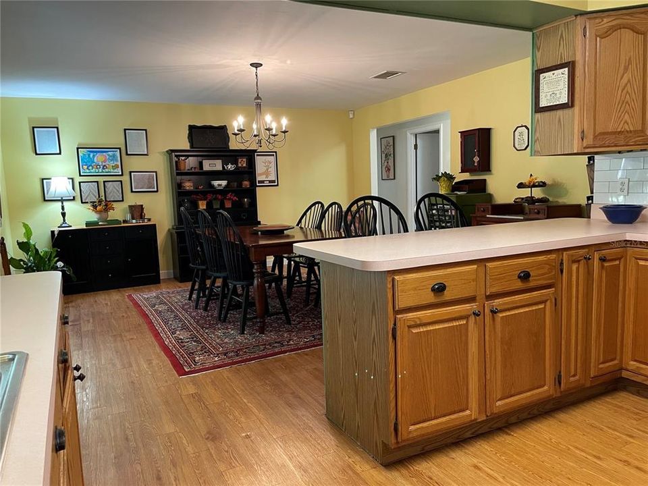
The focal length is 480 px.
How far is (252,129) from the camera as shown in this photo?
6.77 m

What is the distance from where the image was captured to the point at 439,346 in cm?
193

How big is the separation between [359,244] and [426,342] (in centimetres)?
59

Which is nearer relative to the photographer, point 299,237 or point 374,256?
point 374,256

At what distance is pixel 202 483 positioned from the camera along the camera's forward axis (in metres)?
1.89

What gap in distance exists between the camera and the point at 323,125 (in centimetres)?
731

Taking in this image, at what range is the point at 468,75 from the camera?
17.1 ft

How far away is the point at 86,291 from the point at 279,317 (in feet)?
9.21

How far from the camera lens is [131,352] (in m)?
3.44

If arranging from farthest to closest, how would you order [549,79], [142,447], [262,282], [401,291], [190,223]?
[190,223]
[262,282]
[549,79]
[142,447]
[401,291]

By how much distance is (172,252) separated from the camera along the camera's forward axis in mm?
6371

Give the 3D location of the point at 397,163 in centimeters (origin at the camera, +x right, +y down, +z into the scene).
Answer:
(114, -124, 743)

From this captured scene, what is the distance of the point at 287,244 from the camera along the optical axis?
144 inches

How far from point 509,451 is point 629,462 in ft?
1.50

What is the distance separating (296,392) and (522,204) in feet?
9.52

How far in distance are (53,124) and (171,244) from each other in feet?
6.48

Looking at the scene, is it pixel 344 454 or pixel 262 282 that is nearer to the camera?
pixel 344 454

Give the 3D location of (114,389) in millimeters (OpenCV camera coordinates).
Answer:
(-1229, 857, 2818)

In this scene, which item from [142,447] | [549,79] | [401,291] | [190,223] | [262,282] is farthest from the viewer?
[190,223]

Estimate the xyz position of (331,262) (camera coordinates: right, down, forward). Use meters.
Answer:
(0.03, 0.08, 2.03)

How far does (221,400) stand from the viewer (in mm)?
2637

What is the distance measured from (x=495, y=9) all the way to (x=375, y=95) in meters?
3.55
